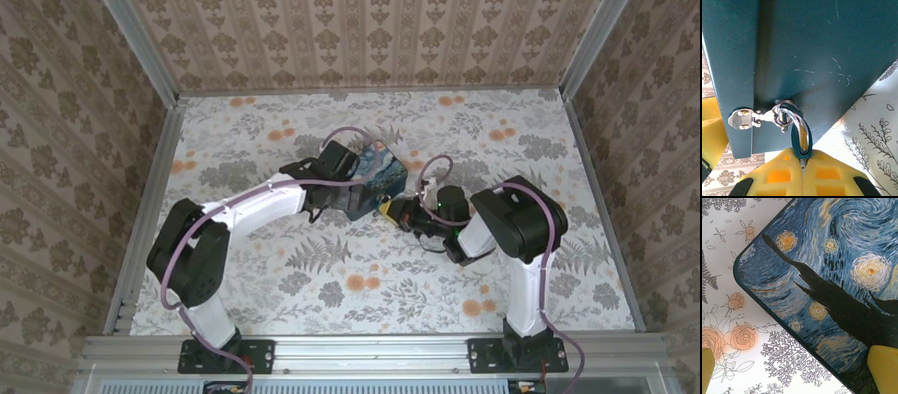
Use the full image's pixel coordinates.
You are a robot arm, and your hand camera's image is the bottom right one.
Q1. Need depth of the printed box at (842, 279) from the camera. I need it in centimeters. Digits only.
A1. 10.2

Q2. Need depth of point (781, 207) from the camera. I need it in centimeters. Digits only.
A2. 17.9

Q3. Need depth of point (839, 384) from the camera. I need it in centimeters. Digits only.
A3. 16.5

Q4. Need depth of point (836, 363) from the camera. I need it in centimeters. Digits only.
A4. 9.9

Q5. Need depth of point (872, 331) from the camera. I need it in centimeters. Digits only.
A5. 9.8

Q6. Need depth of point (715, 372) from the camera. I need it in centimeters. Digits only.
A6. 16.3

